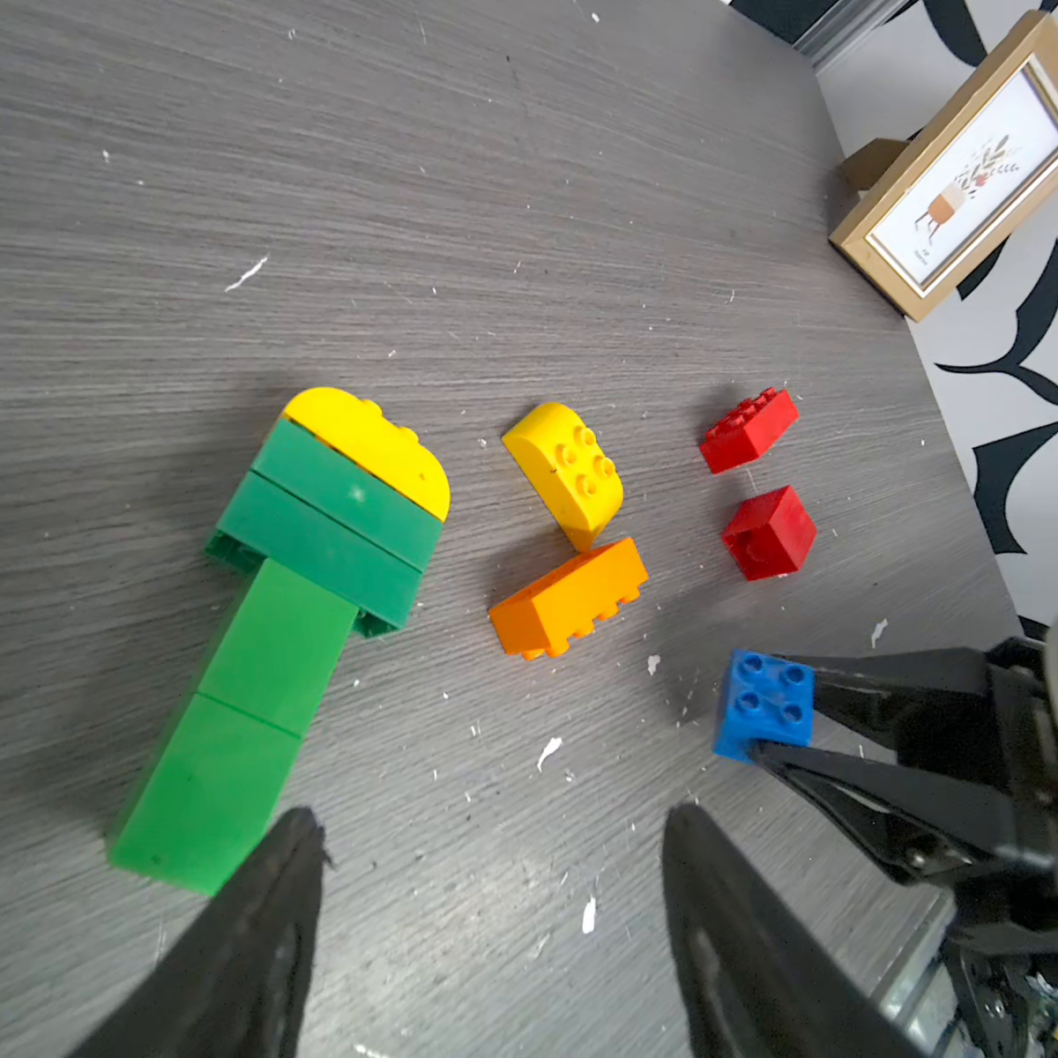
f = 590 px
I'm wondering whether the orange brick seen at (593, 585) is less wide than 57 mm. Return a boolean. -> true
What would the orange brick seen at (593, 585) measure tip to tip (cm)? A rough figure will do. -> 7
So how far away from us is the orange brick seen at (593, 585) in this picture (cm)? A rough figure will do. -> 24
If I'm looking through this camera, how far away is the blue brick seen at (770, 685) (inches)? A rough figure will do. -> 10
